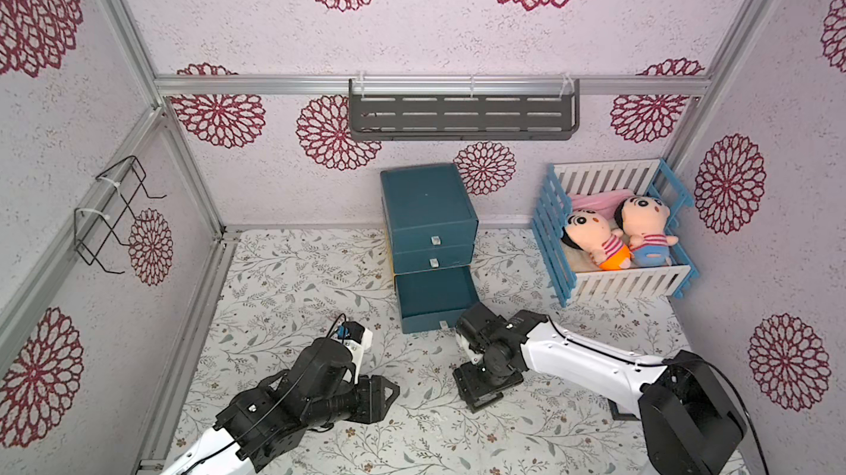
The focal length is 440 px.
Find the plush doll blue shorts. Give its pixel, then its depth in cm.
(642, 219), 104.2 cm
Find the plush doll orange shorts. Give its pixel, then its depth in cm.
(608, 247), 104.3 cm
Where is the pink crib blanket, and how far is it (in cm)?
(607, 202), 114.8 cm
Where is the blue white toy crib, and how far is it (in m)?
(604, 230), 1.045 m
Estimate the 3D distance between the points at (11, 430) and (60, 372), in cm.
11.3
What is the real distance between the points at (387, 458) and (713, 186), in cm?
91.6
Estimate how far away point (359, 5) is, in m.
0.85
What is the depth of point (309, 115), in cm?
102.8
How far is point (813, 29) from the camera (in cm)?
73.9
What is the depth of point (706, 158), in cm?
100.7
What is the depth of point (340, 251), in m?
1.19
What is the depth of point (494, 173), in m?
1.17
